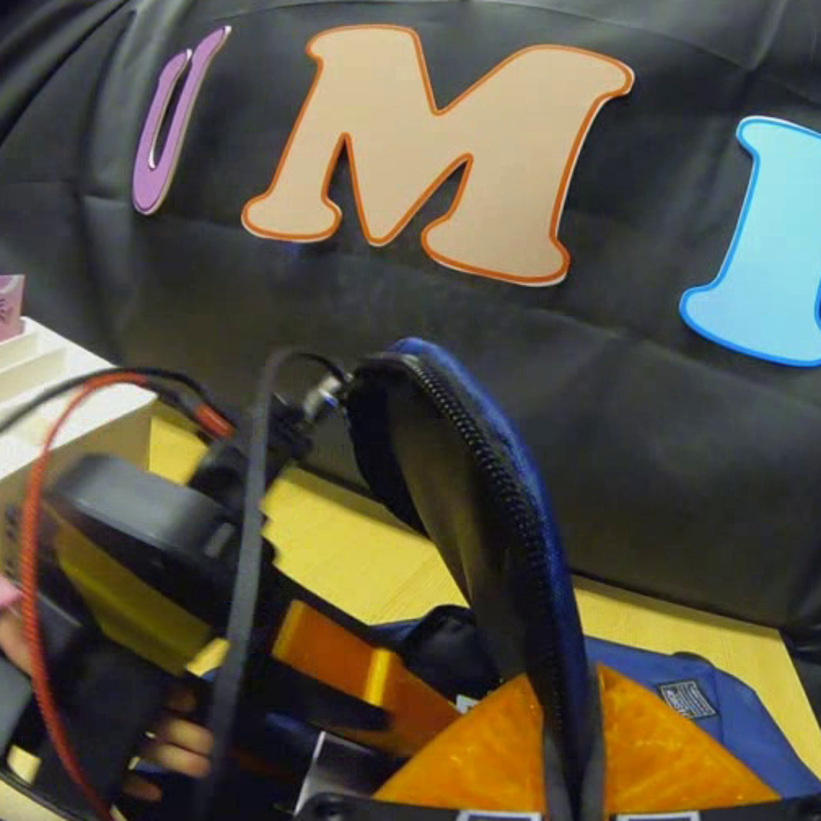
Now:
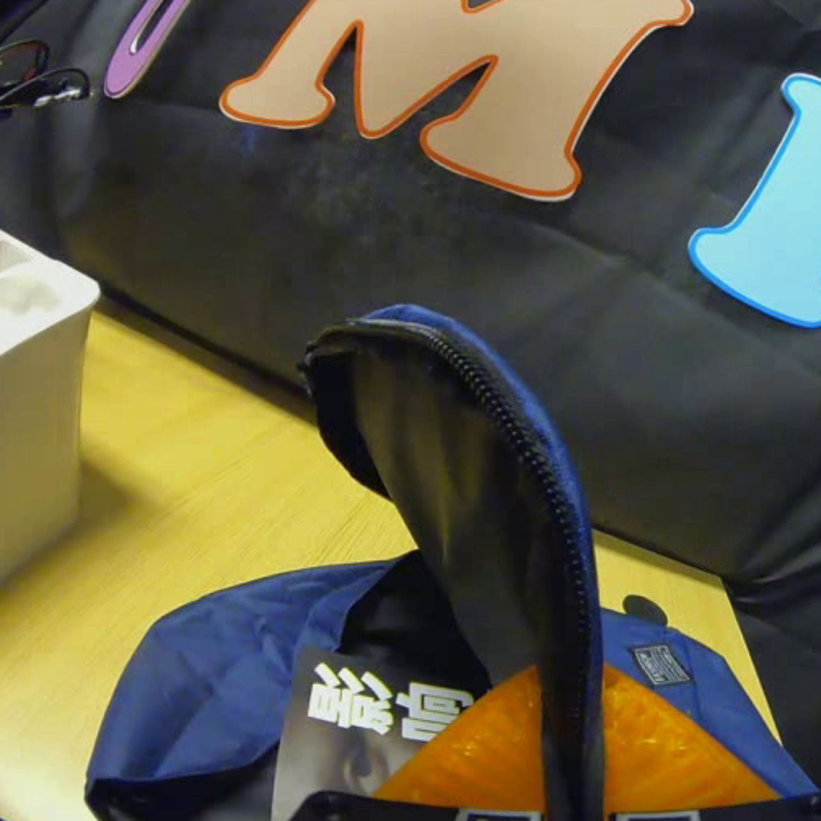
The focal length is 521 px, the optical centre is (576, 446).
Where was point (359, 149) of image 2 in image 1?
[371, 257]
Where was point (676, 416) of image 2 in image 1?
[702, 471]
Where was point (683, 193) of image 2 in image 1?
[666, 257]
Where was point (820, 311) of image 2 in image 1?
[820, 349]
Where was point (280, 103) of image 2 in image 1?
[295, 218]
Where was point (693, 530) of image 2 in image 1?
[741, 583]
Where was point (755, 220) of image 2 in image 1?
[738, 271]
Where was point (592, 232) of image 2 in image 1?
[589, 309]
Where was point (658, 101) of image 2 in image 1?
[624, 175]
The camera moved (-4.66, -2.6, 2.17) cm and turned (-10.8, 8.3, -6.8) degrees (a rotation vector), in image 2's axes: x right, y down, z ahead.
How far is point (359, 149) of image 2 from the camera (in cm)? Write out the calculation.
In image 1: (371, 257)
Lens distortion: too large to triangulate
Depth ≈ 37.4 cm
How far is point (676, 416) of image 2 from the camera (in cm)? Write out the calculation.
In image 1: (702, 471)
Lens distortion: small
Without the rotation = (702, 471) rotated by (10.8, -8.3, 6.8) degrees = (627, 383)
Disparity in x = 627 - 676 = -49 px
Pixels from centre = 627 - 576 = 51 px
Depth = (focal length · move right - pixels from centre · move ahead) / disparity = (521 · (-4.66) - 51 · 2.17) / (-49) = (-2427.86 - 110.67) / (-49) = -2538.53 / (-49) = 51.8 cm
